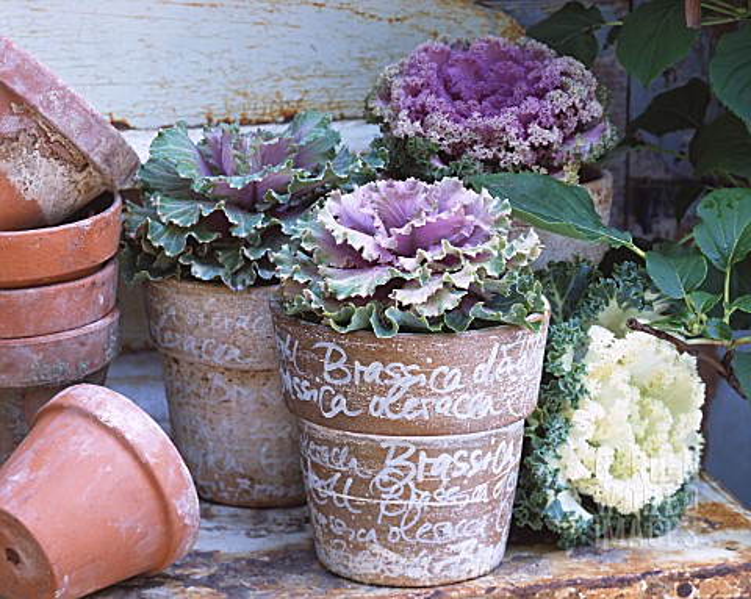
longest side of the clay pot rim @ (409, 337):
0.16 m
the purple ornamental cabbage @ (410, 260) size along longest axis:
0.15 m
the terracotta pot @ (410, 446) physical width:
0.14 m
the ornamental cabbage @ (609, 413) longest dimension:
0.16 m
